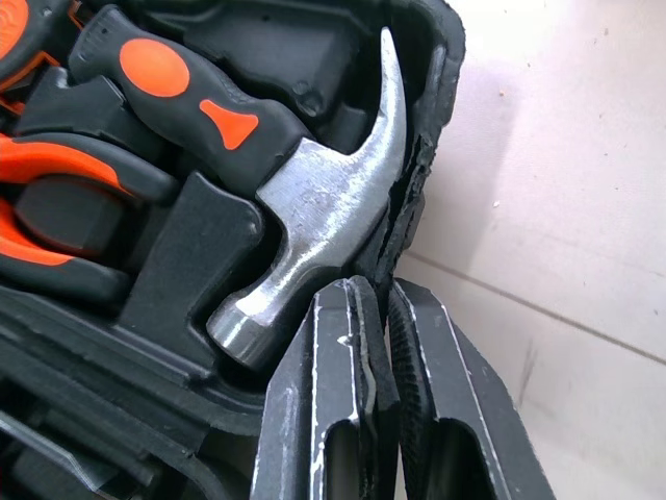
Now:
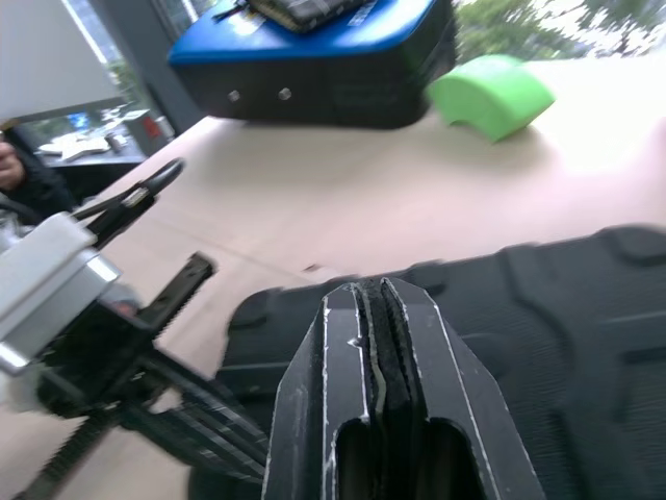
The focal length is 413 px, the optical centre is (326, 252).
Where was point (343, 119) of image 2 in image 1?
out of view
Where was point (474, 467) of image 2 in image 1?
on the gripper
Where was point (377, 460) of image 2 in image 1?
on the gripper
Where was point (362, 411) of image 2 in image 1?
on the gripper
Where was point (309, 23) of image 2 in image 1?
out of view
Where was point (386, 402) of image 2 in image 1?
on the gripper
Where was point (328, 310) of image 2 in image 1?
on the gripper
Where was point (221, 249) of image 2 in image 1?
out of view
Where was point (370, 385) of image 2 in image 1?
on the gripper
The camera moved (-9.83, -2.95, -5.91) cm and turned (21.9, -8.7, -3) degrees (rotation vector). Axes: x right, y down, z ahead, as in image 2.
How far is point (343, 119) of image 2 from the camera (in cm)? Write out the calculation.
Match in image 1: out of view, so can't triangulate
Depth ≈ 45.4 cm
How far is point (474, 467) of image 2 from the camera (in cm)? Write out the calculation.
Match in image 1: it moves with the camera, so can't triangulate
Depth ≈ 5.4 cm
